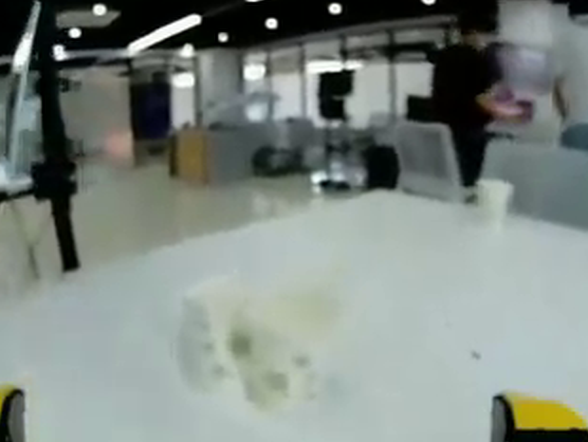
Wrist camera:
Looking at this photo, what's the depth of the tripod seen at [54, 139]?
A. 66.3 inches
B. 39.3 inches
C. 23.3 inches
C
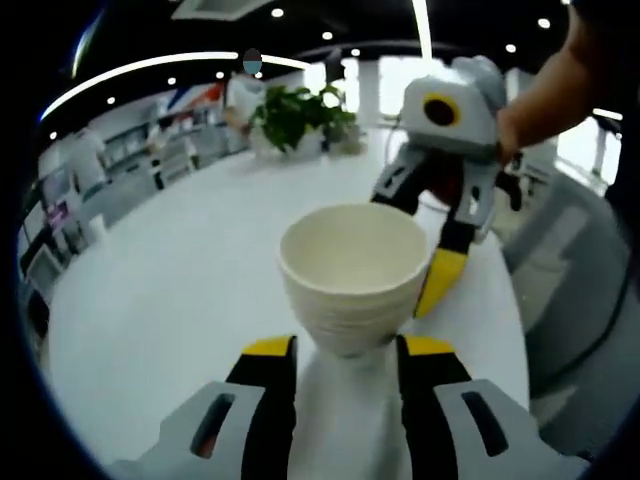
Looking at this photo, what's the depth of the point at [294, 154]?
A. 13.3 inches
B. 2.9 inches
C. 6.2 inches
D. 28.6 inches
D
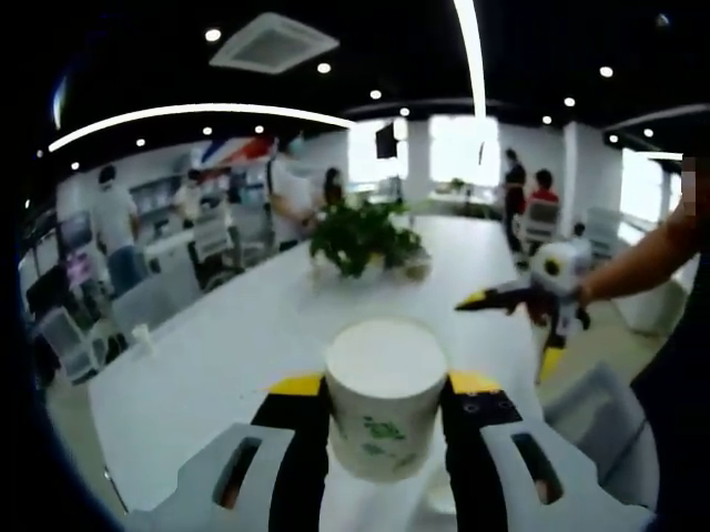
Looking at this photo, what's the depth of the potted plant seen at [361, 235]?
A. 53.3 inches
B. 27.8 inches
B
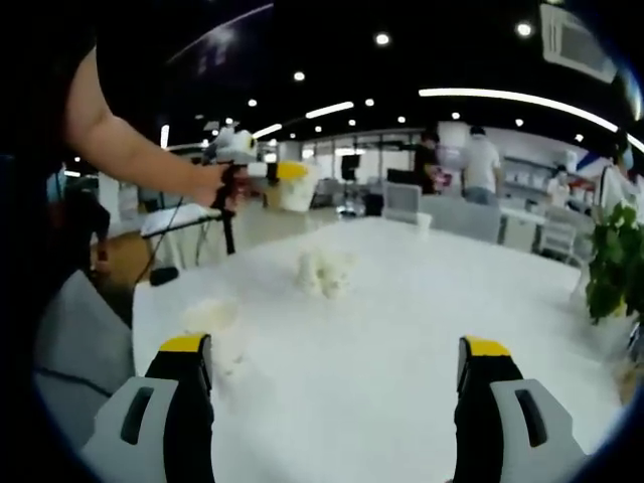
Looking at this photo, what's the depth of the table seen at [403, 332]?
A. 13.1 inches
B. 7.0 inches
A
